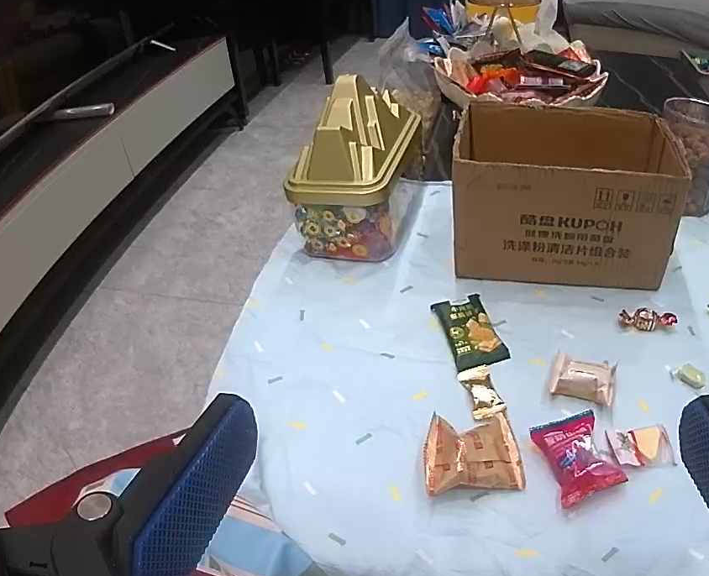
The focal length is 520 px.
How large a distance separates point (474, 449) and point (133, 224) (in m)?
1.422

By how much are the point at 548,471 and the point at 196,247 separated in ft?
4.047

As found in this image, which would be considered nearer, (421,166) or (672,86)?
(421,166)

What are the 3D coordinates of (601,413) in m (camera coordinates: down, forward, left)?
(0.114, 0.407, -0.211)

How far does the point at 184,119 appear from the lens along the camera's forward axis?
1599 mm

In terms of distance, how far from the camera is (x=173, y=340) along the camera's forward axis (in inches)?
45.90

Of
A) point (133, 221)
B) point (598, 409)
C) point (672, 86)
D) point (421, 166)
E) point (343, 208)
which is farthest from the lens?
point (133, 221)

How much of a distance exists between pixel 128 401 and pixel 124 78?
1066mm

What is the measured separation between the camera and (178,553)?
0.262 feet

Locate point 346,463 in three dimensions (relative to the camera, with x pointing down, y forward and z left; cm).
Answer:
(14.7, 42.1, 1.1)

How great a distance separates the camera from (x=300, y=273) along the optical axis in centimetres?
60.8

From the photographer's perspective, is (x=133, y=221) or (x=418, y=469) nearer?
(x=418, y=469)

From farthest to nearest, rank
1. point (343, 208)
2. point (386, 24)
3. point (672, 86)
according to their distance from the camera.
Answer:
1. point (386, 24)
2. point (672, 86)
3. point (343, 208)

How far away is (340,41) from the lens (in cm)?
267.1

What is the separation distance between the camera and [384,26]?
2.620 meters

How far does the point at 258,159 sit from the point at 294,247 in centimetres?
120.9

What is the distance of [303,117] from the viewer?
1.968 meters

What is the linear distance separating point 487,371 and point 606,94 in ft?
2.427

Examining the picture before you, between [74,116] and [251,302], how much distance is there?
1.134 m

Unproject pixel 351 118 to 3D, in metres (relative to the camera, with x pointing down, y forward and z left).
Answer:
(-0.186, 0.554, 0.008)

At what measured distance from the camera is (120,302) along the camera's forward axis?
1298 mm

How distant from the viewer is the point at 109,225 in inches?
53.12

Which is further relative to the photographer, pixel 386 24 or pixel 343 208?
pixel 386 24
